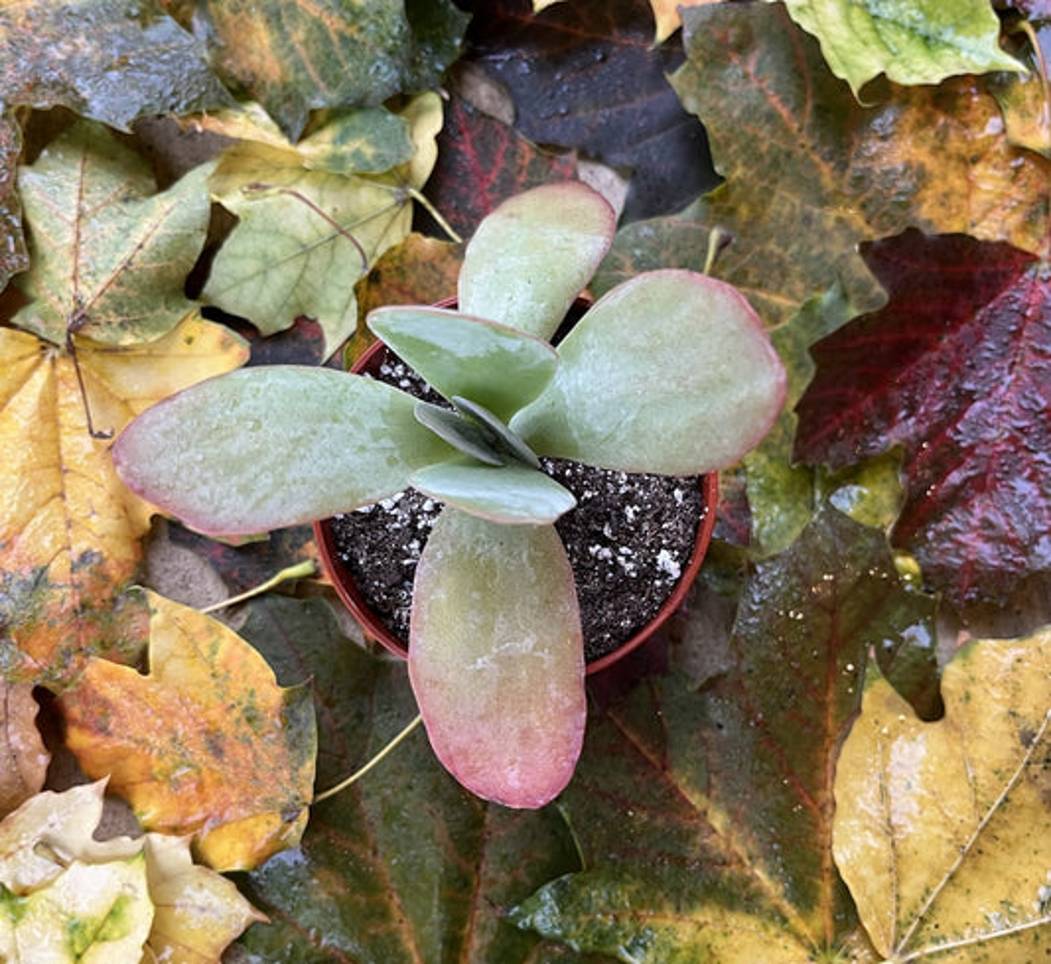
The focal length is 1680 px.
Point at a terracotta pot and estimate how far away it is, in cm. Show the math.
Location: (397, 643)
Edges: (318, 541), (693, 576)
Size in the image = √((693 - 318)² + (576 - 541)²) = 377 px
Physical size ≈ 9.6 cm
Depth = focal length × physical size / size in the image = 1680 × 9.6 / 377 = 42.8 cm
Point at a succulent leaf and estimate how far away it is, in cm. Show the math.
Location: (275, 448)
Edges: (117, 464), (436, 436)
Size in the image = √((436 - 117)² + (464 - 436)²) = 320 px
Physical size ≈ 6.9 cm
Depth = focal length × physical size / size in the image = 1680 × 6.9 / 320 = 36.2 cm
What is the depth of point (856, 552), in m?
0.447
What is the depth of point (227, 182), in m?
0.493
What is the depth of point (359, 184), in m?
0.491
